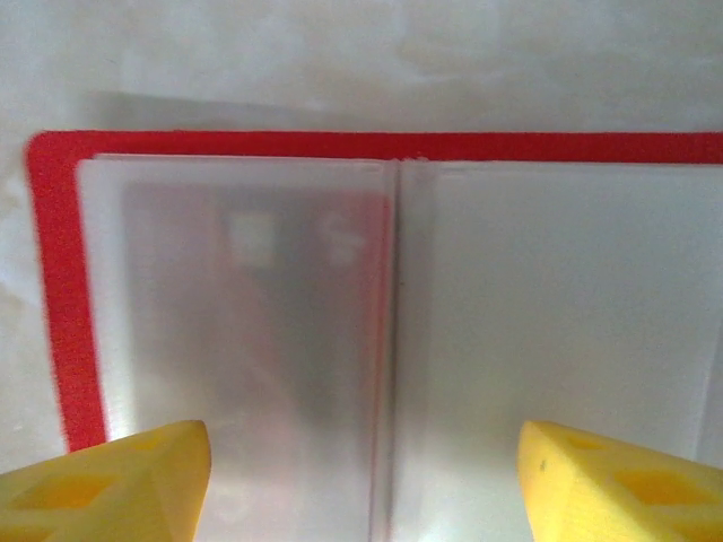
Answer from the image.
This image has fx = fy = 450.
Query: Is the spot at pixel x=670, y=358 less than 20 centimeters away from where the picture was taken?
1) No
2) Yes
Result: 2
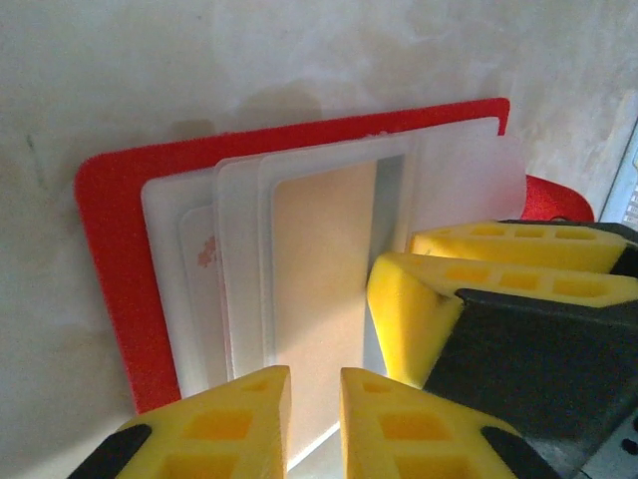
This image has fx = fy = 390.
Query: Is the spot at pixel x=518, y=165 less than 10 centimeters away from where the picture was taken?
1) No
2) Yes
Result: 1
